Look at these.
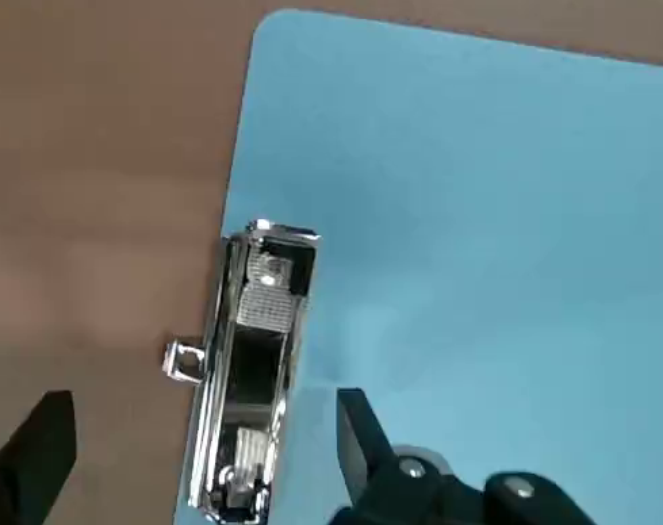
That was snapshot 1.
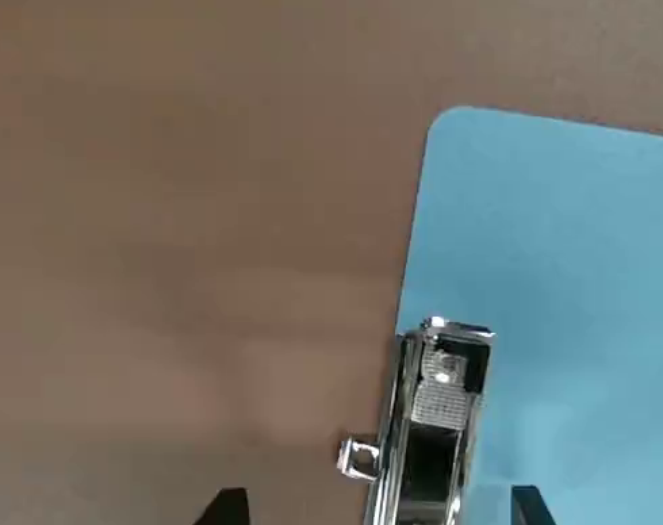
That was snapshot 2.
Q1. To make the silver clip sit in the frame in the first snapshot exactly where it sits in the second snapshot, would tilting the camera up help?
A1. Yes

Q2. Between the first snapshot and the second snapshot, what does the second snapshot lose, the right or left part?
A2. Right

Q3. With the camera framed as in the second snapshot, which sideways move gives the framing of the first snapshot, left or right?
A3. Right

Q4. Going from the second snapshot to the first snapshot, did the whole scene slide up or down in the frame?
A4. Up

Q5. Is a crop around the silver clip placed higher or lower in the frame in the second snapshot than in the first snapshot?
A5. Lower

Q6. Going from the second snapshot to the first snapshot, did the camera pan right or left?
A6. Right

